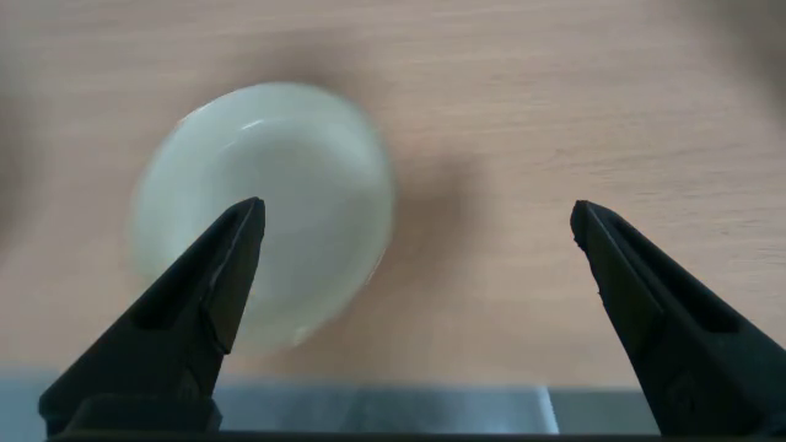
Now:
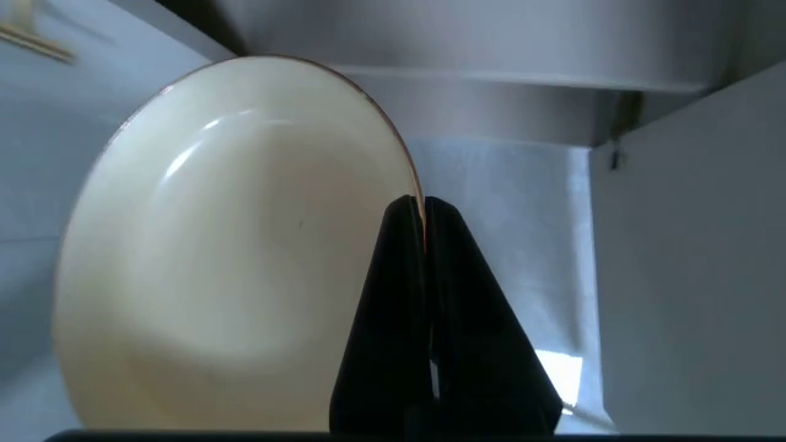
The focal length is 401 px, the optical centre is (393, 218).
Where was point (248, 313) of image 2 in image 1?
out of view
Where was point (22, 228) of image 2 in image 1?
out of view
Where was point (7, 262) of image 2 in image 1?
out of view
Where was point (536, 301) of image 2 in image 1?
out of view
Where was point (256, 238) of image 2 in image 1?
out of view
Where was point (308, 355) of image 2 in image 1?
out of view
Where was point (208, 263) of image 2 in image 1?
out of view
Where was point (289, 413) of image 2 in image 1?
out of view
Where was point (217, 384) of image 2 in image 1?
out of view
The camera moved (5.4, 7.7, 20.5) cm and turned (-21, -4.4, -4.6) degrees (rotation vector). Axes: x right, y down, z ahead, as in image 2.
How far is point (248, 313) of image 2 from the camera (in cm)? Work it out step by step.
Same point in image 1: out of view, so can't triangulate
Depth ≈ 16.4 cm
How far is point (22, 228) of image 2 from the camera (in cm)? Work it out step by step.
Same point in image 1: out of view, so can't triangulate
Depth ≈ 60.6 cm
